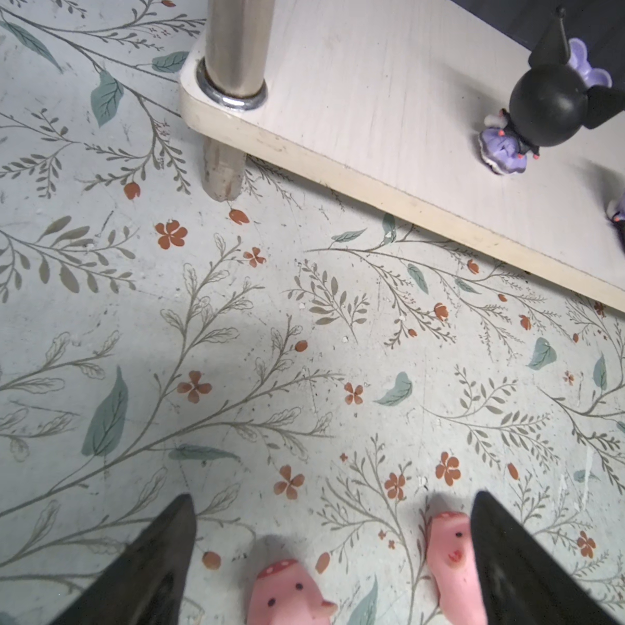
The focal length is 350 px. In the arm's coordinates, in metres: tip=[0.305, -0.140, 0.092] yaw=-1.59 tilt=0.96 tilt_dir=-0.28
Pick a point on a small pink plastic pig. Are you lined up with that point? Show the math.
Small pink plastic pig: pixel (289, 592)
Going straight down, the gripper lands at: (269, 506)
Error right in the image ~ 0.006 m
Error up in the image ~ -0.028 m
Image right, in the arm's axes = (cos(yaw), sin(yaw)) = (cos(-1.59), sin(-1.59)) = (-0.019, -1.000)
Image up, in the arm's axes = (-sin(yaw), cos(yaw)) = (1.000, -0.019)
Move = error right * image right + error up * image up = 0.006 * (-0.019, -1.000) + (-0.028) * (1.000, -0.019) = (-0.028, -0.005) m
New position = tip + move = (0.305, -0.140) + (-0.028, -0.005) = (0.277, -0.145) m
Distance to move = sqrt((-0.028)**2 + (-0.005)**2) = 0.028 m
Lined up (within 0.02 m)? 0.028 >= 0.02, so no
